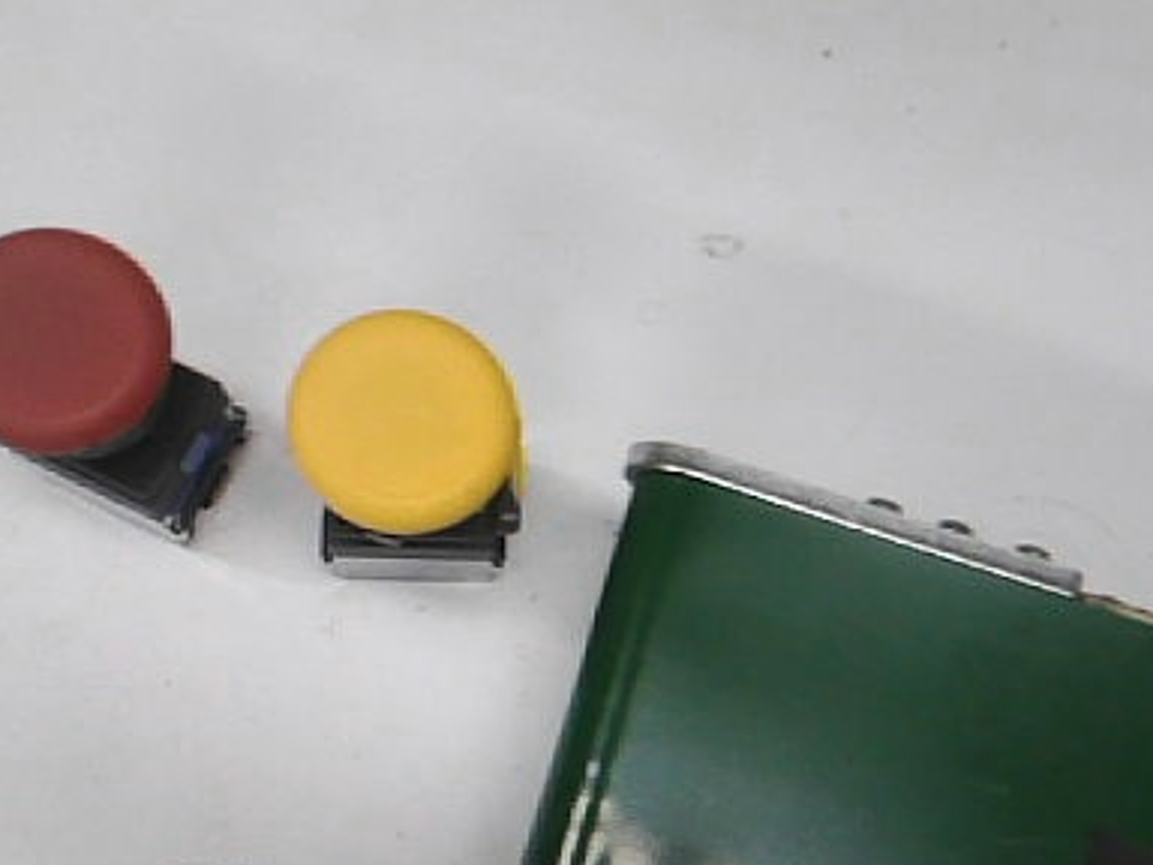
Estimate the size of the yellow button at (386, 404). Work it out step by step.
Physical size ≈ 3.9 cm
Opposite edges: (322, 340), (486, 504)
Size in pixels = √((486 − 322)² + (504 − 340)²) = 232 px
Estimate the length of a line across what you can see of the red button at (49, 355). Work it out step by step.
Physical size ≈ 3.8 cm
Opposite edges: (49, 229), (49, 455)
Size in pixels = 455 − 229 = 226 px
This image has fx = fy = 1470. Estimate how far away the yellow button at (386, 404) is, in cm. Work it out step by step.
Depth = focal length × physical size / size in pixels = 1470 × 3.9 / 232 = 24.7 cm
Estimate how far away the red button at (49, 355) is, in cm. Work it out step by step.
Depth = focal length × physical size / size in pixels = 1470 × 3.8 / 226 = 24.7 cm
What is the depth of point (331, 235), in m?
0.328
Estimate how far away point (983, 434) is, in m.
0.337
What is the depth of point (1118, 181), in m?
0.353
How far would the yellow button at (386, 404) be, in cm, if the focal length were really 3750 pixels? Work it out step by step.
Depth = focal length × physical size / size in pixels = 3750 × 3.9 / 232 = 63.0 cm
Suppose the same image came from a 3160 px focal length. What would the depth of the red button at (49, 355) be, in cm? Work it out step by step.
Depth = focal length × physical size / size in pixels = 3160 × 3.8 / 226 = 53.1 cm
